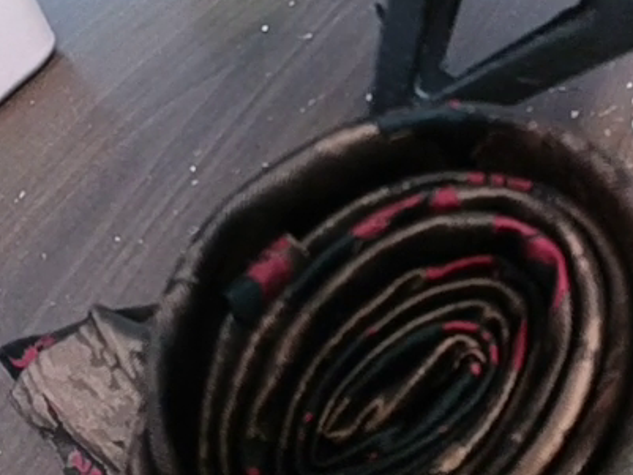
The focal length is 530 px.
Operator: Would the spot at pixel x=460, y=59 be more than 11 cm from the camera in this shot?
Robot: Yep.
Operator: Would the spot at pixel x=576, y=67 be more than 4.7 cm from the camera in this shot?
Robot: Yep.
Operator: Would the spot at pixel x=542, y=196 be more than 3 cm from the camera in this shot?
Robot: Yep.
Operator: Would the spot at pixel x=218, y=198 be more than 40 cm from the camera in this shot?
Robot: Nope.
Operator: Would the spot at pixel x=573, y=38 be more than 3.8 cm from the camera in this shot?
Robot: Yep.
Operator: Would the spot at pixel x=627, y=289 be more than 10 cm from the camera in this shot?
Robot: Nope.
